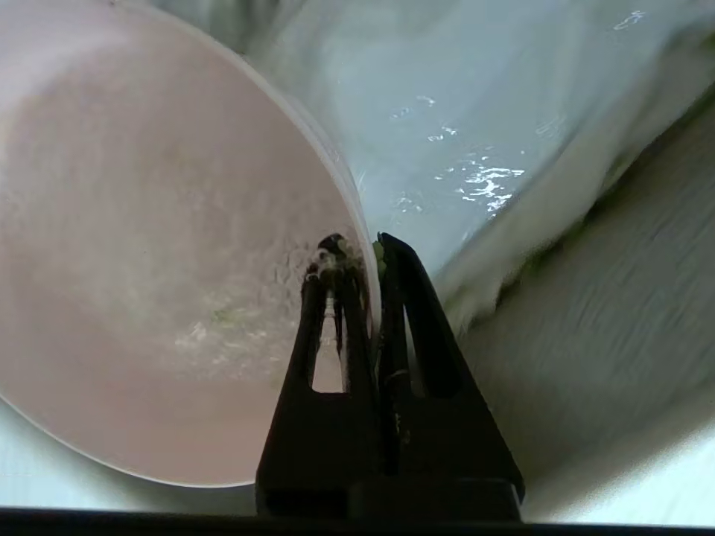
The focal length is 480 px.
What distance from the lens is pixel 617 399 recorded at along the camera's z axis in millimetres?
231

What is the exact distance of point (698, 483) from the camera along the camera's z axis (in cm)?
19.6

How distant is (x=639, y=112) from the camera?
33.2 centimetres

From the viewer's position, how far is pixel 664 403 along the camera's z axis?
0.209 metres

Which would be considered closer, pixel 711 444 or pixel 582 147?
pixel 711 444

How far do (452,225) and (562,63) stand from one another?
0.431ft

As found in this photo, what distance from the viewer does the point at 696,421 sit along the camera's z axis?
19.3 centimetres

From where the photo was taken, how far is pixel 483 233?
380 millimetres

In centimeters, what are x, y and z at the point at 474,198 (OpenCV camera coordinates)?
(8.7, -5.3, 37.3)

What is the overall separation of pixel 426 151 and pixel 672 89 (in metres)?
0.160

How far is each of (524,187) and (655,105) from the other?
93 mm

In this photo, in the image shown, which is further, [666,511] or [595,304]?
[595,304]

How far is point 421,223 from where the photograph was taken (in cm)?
38.6

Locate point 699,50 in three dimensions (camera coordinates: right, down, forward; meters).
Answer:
(0.211, -0.135, 0.314)

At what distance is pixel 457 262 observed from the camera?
39.2 centimetres

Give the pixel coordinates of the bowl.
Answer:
(88, 260)
